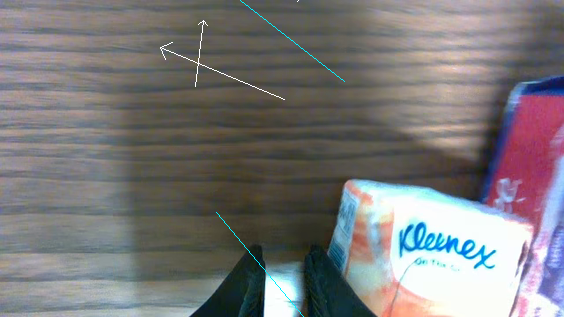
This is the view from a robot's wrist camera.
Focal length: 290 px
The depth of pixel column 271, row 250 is 0.100 metres.
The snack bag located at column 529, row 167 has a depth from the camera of 0.088 metres.
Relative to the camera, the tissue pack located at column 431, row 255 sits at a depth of 0.074 metres.
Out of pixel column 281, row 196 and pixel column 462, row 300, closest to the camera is pixel column 462, row 300.
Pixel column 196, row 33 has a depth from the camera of 0.090 metres.
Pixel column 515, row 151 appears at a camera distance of 0.093 metres.
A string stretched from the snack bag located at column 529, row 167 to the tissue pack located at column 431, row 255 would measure 0.047 metres.
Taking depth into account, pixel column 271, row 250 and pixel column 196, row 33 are 0.076 metres apart.
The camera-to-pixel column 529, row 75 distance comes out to 0.107 metres.
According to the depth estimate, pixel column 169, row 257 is 0.096 metres from the camera.
